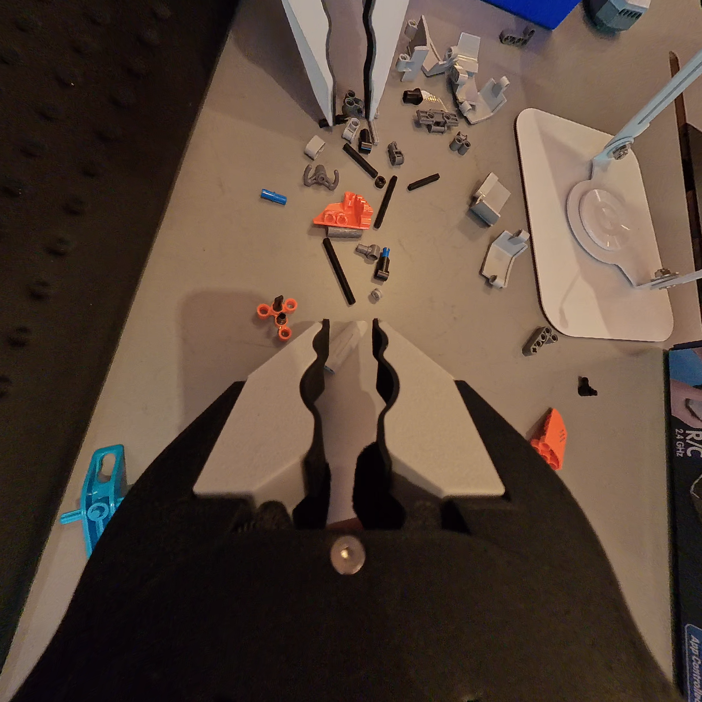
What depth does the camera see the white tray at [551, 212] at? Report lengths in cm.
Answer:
26.7
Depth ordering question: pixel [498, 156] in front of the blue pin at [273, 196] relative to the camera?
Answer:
No
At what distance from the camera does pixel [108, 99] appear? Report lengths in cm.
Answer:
15.3
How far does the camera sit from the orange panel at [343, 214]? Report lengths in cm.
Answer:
19.4
